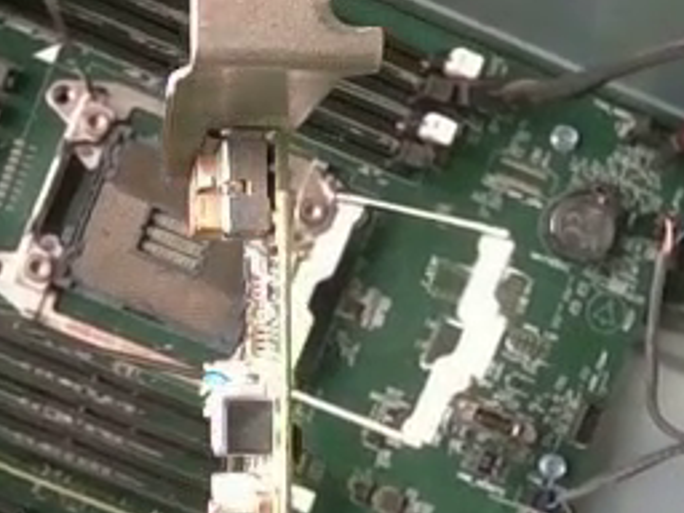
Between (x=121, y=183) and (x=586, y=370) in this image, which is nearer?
(x=121, y=183)

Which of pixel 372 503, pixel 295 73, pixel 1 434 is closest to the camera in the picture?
pixel 295 73

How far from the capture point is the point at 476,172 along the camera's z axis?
1.106 feet

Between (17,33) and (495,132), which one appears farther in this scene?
(495,132)

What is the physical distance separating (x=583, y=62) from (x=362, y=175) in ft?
0.24

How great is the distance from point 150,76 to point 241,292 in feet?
0.23

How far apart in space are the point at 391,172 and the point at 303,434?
0.08 m

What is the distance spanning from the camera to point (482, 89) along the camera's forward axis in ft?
1.05

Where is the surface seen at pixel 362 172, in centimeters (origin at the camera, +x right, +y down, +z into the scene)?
(0.5, -2.5, 33.0)

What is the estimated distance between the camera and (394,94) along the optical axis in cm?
33.0

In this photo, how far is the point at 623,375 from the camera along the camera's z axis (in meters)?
0.34

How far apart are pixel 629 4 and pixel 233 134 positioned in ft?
0.56

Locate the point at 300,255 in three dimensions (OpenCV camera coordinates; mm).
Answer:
(-13, 0, 319)

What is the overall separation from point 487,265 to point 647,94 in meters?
0.09

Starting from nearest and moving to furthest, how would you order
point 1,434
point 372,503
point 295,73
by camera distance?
point 295,73 < point 1,434 < point 372,503

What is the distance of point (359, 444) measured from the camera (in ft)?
1.06

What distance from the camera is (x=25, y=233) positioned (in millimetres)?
305

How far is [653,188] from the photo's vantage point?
13.67 inches

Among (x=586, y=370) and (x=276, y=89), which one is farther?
(x=586, y=370)

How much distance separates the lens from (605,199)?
33.6 cm

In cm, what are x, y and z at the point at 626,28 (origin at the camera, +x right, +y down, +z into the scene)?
(7.4, -5.9, 30.1)

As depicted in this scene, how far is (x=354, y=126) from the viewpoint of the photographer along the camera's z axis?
329 mm
